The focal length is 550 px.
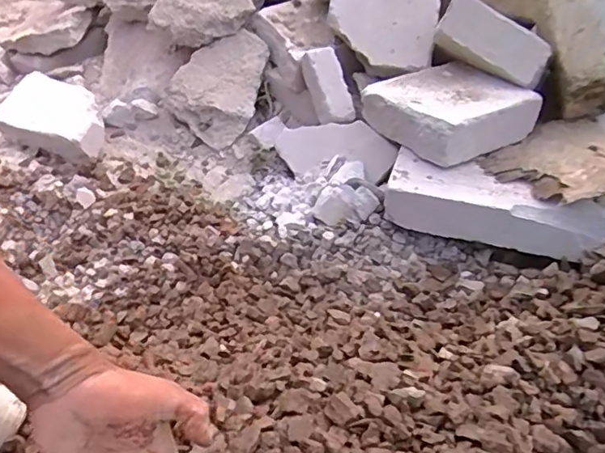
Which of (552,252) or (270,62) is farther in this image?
(270,62)

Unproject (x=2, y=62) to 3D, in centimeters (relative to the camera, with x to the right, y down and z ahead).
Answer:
(-68.7, -37.5, 127.2)

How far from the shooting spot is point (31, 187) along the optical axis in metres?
0.957

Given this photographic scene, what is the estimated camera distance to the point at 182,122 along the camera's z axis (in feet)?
3.503

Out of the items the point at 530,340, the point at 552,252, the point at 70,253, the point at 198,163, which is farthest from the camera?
the point at 198,163

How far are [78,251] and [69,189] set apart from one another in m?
0.127

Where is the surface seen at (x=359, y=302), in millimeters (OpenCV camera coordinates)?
(85, 114, 815)

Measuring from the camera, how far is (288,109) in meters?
1.080

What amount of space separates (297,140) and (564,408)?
645 mm

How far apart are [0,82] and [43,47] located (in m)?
0.142

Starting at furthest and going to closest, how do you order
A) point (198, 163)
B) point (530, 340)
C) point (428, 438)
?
point (198, 163) > point (530, 340) > point (428, 438)

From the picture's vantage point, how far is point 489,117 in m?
0.841

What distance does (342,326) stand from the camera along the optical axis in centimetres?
74.0

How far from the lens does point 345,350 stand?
0.651m

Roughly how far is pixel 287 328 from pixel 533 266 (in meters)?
0.393

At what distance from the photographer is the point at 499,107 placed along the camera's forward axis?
861 mm

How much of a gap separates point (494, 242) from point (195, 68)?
0.641 metres

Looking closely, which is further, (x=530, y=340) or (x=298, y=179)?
(x=298, y=179)

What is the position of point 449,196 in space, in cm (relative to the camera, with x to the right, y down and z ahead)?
(22.1, -4.6, 81.9)

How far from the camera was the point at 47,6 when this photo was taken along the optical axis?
171.6 centimetres

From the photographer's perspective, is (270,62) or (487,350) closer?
(487,350)

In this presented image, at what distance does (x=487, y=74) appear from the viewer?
95.7cm

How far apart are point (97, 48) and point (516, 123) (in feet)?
3.215
